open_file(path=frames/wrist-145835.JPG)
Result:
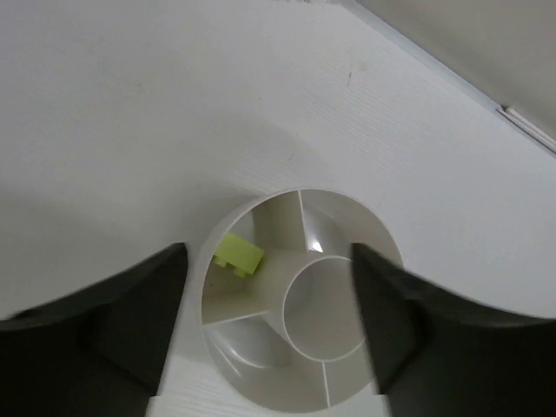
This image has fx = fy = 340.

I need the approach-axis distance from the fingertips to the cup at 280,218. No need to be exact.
~0.08 metres
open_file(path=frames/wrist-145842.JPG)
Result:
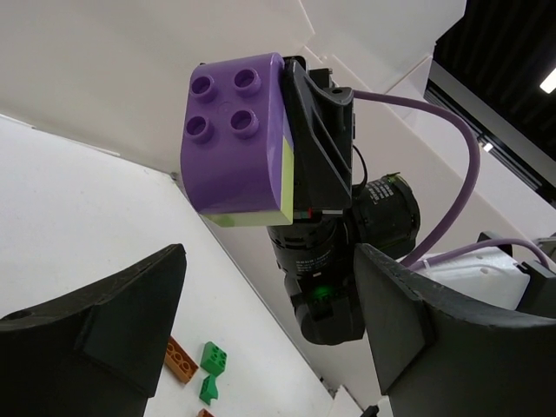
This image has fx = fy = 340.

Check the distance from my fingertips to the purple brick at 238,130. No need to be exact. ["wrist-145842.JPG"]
~0.06 metres
